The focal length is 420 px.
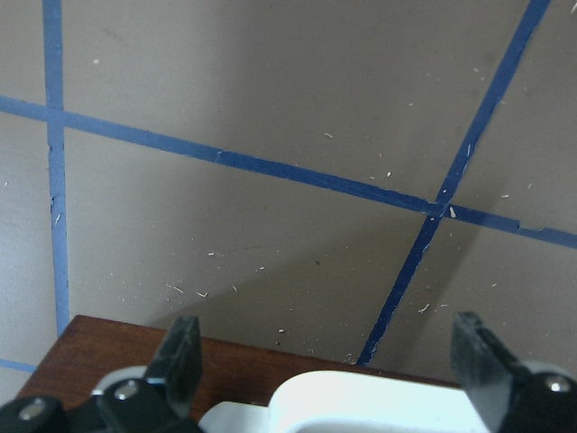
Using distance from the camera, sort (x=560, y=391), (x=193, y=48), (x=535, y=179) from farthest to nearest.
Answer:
(x=535, y=179), (x=193, y=48), (x=560, y=391)

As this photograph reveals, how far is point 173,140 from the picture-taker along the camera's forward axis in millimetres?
252

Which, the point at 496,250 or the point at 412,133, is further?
the point at 496,250

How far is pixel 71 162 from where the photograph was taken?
10.37 inches

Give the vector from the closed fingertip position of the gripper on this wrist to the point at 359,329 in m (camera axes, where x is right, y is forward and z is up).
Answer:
(0.037, 0.161, -0.048)

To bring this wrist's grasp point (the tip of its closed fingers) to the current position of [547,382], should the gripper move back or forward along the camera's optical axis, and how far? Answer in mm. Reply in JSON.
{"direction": "back", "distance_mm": 60}

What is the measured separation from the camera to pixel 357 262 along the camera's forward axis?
0.289 meters

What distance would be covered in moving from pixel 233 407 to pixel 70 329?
154mm

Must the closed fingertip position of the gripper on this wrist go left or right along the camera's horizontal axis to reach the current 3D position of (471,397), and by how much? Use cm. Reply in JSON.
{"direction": "right", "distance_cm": 4.2}

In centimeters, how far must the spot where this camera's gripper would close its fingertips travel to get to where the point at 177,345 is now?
6.0

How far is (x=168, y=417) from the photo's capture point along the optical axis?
83 mm

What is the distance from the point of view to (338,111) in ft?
0.784

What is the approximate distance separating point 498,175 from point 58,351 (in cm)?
30.3

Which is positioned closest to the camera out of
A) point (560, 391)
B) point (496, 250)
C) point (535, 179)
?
point (560, 391)

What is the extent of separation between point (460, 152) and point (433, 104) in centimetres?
3.5

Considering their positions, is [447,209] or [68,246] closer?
[447,209]

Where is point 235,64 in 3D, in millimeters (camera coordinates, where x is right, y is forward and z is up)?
(-33, 229, 82)

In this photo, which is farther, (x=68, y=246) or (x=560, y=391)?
(x=68, y=246)

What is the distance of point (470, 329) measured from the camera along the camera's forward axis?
0.129m

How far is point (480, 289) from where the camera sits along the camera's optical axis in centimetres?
29.6

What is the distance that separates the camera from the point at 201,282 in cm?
30.5

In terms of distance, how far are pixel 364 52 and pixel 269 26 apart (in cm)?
5.2

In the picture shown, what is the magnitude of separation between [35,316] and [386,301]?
27.2cm

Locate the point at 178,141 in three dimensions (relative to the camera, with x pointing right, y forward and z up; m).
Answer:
(-0.070, 0.253, 0.045)

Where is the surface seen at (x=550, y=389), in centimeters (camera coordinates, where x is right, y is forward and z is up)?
(5.8, 9.6, -4.0)

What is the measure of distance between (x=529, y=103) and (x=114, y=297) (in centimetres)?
30.4

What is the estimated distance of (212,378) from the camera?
0.270m
